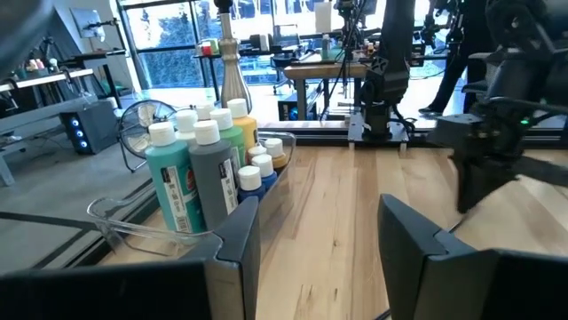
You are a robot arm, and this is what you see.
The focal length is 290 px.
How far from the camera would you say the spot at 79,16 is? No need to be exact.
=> approximately 138 inches
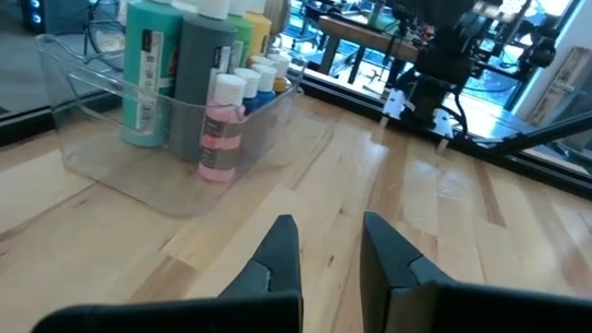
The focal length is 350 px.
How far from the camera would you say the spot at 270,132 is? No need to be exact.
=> approximately 16 inches
